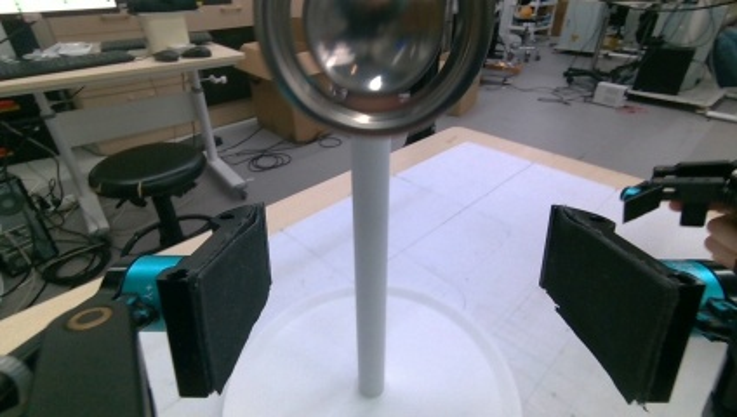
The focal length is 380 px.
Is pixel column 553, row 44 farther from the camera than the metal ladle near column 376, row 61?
Yes
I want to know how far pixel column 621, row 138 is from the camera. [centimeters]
245
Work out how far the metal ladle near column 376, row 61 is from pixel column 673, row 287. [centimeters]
13
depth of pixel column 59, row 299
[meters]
0.37
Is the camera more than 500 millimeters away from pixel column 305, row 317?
No
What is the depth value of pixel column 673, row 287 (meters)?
0.06
